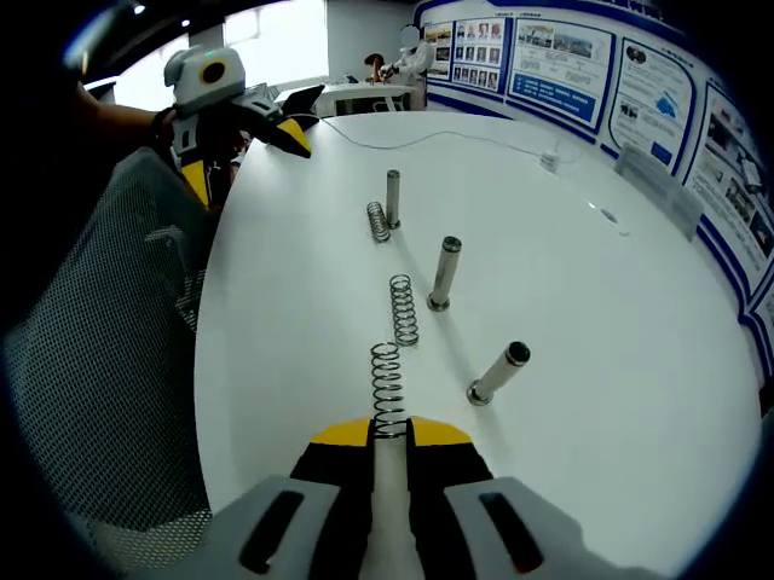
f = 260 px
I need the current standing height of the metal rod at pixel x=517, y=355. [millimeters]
approx. 58 millimetres
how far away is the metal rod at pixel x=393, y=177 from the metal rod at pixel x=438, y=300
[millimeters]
approx. 112 millimetres
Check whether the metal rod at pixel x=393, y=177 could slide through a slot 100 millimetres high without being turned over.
yes
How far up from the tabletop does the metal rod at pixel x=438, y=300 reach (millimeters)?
approx. 59 millimetres
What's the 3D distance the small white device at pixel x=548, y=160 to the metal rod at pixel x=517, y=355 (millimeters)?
approx. 487 millimetres
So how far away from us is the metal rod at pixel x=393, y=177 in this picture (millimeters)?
approx. 202 millimetres
